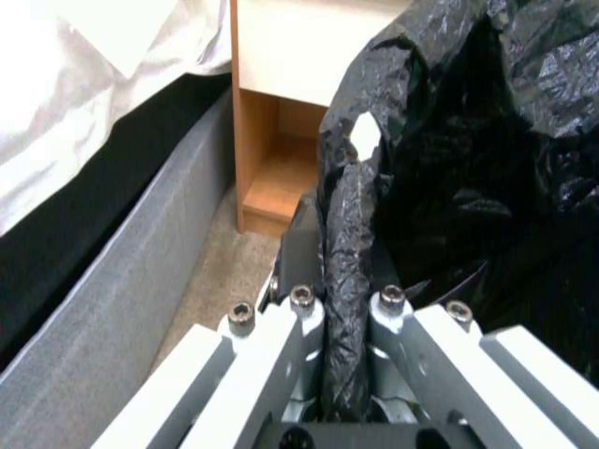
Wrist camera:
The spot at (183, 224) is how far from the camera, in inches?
approx. 22.7 inches

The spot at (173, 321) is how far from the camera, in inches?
approx. 22.9 inches

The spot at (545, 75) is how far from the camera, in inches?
approx. 5.6 inches

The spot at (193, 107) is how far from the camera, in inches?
approx. 24.8 inches

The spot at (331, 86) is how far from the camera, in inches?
approx. 21.0 inches

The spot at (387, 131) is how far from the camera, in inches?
approx. 4.7 inches

